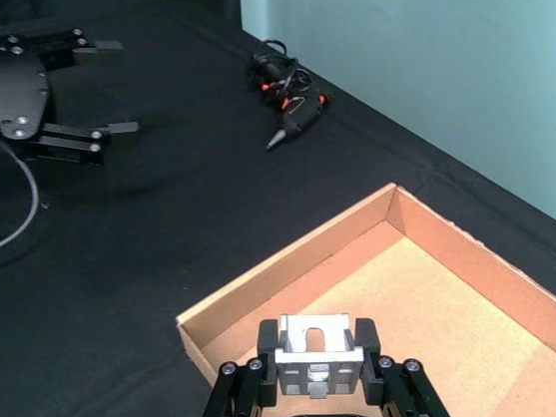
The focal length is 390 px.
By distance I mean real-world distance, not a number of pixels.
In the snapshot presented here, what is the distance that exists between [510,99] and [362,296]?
0.493 meters

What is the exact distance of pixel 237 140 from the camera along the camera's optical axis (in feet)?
1.367

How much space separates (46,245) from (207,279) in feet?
0.427

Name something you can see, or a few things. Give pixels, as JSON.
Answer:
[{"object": "silver angle iron", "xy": [314, 350]}]

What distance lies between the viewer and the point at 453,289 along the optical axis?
11.75 inches

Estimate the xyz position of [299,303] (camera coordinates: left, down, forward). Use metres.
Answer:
(-0.016, 0.069, 0.283)

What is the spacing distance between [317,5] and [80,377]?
831mm

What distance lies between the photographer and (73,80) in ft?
1.575

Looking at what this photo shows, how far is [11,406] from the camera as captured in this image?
0.229 m

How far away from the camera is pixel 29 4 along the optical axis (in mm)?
669

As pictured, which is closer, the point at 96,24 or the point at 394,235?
the point at 394,235

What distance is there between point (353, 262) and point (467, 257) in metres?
0.085

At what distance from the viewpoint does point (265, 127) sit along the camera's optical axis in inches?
17.15

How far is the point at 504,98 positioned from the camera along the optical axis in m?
0.607

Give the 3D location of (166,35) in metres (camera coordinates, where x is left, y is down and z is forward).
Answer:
(0.167, -0.260, 0.586)

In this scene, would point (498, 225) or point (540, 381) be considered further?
point (498, 225)

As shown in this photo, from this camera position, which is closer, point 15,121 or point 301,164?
point 15,121

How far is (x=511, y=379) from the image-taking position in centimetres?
25.3
